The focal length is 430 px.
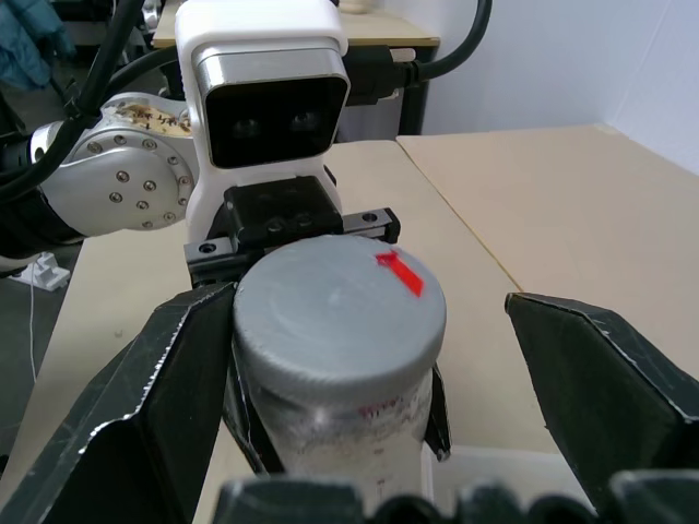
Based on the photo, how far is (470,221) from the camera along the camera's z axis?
1.610ft

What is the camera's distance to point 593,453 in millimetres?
73

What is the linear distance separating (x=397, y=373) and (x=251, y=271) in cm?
4.4

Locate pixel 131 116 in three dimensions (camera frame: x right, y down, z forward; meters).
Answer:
(-0.098, -0.067, 0.196)

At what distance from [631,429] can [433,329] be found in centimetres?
3.9

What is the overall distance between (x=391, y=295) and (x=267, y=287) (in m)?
0.029

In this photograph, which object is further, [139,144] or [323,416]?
[139,144]

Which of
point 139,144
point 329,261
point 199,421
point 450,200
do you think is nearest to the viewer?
point 199,421

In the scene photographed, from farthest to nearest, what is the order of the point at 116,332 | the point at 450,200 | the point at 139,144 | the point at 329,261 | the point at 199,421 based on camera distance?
the point at 450,200
the point at 116,332
the point at 139,144
the point at 329,261
the point at 199,421

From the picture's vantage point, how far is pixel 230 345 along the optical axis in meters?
0.097

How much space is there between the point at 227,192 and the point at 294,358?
0.085 meters

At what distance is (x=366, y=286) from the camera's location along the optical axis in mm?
100

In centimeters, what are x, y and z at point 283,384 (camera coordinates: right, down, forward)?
(-1.2, 2.4, 8.4)

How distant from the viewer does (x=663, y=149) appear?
26.76 inches

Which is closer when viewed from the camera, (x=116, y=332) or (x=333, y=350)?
(x=333, y=350)

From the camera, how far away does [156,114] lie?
20.3cm

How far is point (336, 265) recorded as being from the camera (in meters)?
0.106

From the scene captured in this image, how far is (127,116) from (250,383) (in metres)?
0.159

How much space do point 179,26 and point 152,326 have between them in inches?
3.40

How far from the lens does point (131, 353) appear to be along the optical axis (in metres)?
0.065

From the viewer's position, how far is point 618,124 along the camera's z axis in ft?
2.446

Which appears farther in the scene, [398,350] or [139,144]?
[139,144]

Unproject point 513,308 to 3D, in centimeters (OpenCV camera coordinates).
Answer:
(3.8, 1.1, 9.8)
